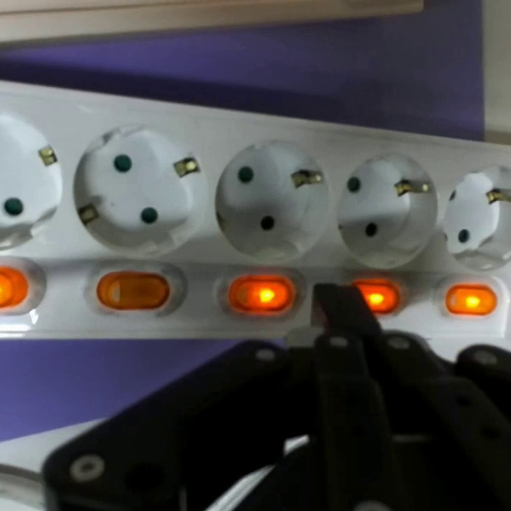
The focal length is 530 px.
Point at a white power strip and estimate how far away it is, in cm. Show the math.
Pixel: (93, 157)
Edges: (186, 337), (215, 109)
Size in the image = sqrt((215 - 186)**2 + (337 - 109)**2) = 230 px
True size ~ 7.2 cm
Distance from the camera = focal length * true size / size in the image = 530 * 7.2 / 230 = 16.6 cm
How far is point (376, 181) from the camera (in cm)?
19.8
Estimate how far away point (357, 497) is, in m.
0.07
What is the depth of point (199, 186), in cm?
16.9
